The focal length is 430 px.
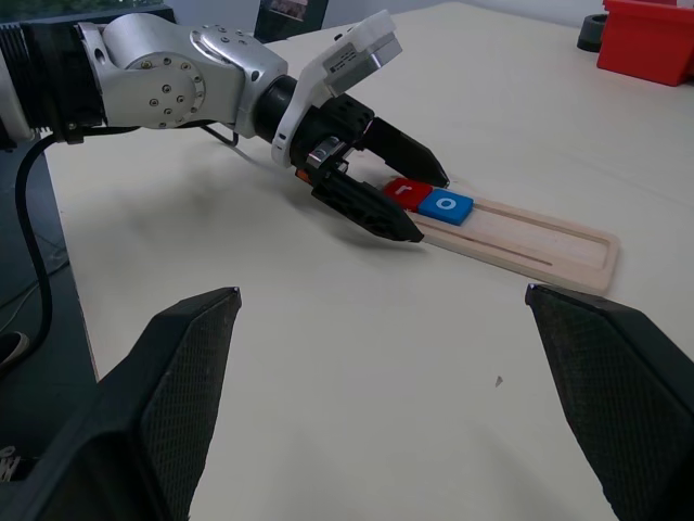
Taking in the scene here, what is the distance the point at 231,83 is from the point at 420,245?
16.8 cm

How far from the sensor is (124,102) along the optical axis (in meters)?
0.259

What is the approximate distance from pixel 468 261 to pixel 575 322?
0.201 m

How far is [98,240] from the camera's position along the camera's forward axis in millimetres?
320

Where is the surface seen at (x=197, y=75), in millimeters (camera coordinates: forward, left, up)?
(270, 91, 117)

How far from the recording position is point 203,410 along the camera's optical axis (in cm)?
7.8

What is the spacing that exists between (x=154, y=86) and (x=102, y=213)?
0.133 m

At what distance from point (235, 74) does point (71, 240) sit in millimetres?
177

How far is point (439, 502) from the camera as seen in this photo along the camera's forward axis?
0.558ft

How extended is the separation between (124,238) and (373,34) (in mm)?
227

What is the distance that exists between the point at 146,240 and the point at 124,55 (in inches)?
4.96

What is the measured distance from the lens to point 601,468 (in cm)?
7.4

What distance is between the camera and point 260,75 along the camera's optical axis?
285mm

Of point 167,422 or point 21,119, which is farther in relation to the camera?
point 21,119

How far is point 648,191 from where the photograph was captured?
1.059 ft

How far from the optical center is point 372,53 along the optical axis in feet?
0.804

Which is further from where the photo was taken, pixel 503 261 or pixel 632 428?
pixel 503 261

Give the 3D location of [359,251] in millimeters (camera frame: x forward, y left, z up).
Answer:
(290, -13, 6)

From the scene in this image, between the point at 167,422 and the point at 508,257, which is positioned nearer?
the point at 167,422

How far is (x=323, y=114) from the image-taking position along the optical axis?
0.277 m

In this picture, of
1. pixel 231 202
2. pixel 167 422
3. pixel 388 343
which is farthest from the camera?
pixel 231 202

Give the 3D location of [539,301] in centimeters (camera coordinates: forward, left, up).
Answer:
(9.8, -4.6, -0.9)

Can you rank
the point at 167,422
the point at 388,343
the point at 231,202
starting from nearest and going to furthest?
1. the point at 167,422
2. the point at 388,343
3. the point at 231,202
